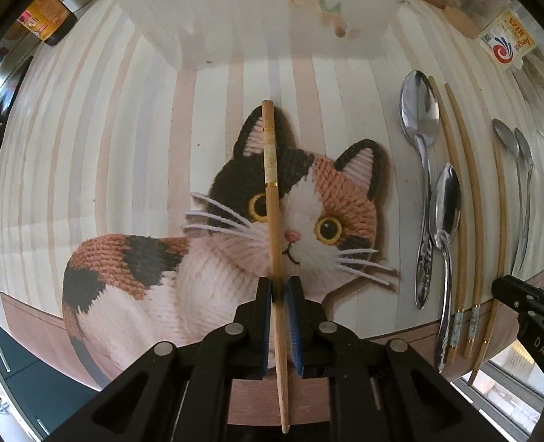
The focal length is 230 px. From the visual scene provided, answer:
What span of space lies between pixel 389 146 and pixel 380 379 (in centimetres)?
13.0

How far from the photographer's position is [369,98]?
12.9cm

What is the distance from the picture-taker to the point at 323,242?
128mm

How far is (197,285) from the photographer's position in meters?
0.129

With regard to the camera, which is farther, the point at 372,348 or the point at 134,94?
the point at 134,94

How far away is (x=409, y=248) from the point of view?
0.127m

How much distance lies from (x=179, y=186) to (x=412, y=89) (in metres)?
0.163

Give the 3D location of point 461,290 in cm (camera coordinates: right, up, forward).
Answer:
(14.2, -5.2, 12.3)

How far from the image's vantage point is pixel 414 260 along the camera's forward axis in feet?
0.414

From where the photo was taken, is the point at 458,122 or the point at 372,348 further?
the point at 458,122

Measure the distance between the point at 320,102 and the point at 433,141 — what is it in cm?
8.7

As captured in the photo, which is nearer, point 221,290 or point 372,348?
point 372,348

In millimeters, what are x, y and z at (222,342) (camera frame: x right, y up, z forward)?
(-16, -39, 66)

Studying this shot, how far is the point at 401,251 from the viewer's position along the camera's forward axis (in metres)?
0.127

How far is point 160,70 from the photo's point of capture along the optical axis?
13.2 cm

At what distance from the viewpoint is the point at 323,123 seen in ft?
0.424

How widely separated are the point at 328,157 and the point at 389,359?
0.359 ft

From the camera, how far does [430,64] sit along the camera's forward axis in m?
0.128

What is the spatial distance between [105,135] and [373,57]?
212mm

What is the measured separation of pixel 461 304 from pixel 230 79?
23.4 centimetres

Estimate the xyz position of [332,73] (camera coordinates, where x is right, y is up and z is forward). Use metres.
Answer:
(0.041, 0.101, 0.130)
